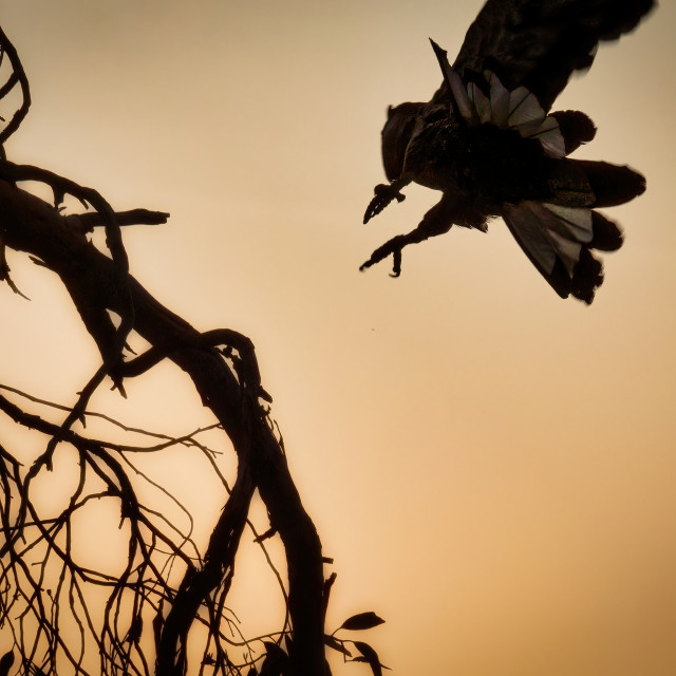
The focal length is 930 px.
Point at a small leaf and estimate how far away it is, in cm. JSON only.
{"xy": [361, 621], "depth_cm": 114.8}
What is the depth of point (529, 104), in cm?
110.6
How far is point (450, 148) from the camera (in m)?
1.141
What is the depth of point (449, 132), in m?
1.149
